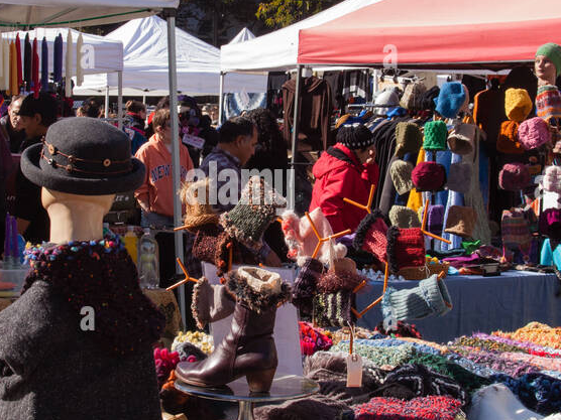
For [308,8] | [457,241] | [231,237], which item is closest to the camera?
[231,237]

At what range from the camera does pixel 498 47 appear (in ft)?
20.9

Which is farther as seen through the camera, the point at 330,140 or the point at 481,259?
the point at 330,140

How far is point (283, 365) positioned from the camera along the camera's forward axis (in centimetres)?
256

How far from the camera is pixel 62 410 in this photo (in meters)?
2.15

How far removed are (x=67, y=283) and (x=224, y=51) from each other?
8682mm

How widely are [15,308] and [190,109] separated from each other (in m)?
8.38

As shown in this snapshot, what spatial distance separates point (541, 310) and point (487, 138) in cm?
202

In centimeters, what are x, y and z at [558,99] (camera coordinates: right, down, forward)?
(177, -70, 650)

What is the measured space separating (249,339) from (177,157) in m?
2.84

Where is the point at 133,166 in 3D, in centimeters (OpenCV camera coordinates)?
(-34, -10, 235)

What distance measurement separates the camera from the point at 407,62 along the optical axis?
6746mm

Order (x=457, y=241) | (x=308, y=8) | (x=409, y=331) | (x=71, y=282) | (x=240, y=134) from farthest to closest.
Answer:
(x=308, y=8) → (x=457, y=241) → (x=240, y=134) → (x=409, y=331) → (x=71, y=282)

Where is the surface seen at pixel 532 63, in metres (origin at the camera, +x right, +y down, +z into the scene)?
(1.95, -1.14, 7.94)

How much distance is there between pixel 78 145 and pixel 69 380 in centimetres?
52

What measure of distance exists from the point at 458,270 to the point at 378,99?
2.61 meters

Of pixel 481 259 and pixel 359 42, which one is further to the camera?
pixel 359 42

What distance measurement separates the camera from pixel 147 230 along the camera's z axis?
5.49 metres

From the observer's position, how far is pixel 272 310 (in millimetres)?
2404

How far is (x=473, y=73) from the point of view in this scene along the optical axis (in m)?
8.54

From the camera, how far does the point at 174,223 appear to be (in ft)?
19.0

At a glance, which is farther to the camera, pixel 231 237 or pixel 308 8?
pixel 308 8

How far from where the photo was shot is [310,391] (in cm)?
271
